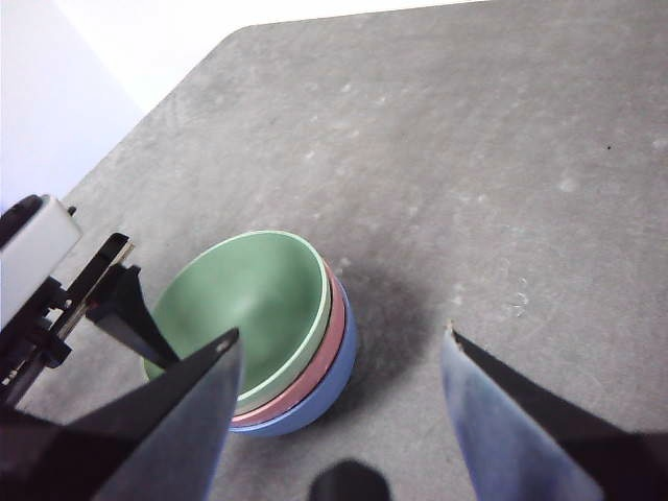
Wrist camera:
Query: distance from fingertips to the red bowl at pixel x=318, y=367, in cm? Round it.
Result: Looks like 20 centimeters.
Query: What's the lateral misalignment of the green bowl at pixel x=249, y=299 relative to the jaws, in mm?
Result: Estimate: 83 millimeters to the left.
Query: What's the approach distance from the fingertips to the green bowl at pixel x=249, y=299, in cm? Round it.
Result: Something like 26 centimeters.
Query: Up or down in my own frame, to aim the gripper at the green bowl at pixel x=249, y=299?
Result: You'd move down.
